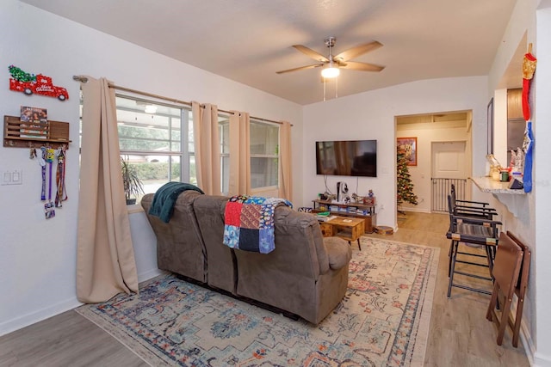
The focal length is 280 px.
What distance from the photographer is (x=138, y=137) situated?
321 cm

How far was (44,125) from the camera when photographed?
2379 millimetres

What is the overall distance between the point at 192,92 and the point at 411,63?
3.00 meters

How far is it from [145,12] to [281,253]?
94.2 inches

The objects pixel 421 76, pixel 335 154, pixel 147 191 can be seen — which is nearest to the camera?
pixel 147 191

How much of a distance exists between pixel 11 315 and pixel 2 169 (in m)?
1.17

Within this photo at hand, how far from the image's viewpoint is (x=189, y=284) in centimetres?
303

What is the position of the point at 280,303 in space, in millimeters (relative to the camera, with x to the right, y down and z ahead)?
(39, 985, 2271)

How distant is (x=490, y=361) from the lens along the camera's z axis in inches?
71.5

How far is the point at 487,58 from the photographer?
11.8 feet

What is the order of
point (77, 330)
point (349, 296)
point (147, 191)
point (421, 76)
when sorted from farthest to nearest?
1. point (421, 76)
2. point (147, 191)
3. point (349, 296)
4. point (77, 330)

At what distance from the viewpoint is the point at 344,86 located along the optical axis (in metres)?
4.87

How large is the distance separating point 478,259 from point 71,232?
15.6ft

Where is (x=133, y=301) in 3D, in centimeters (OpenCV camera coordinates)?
(-136, 113, 265)

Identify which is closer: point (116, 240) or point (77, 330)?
point (77, 330)

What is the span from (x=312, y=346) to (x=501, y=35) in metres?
3.60

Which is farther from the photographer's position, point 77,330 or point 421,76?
point 421,76

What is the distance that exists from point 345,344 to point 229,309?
3.40 feet

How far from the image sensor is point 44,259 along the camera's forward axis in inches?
95.3

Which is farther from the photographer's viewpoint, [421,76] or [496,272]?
[421,76]

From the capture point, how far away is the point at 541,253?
5.74ft

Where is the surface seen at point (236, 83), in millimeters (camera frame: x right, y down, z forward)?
(-614, -1565, 4355)

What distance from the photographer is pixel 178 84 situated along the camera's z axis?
11.5ft
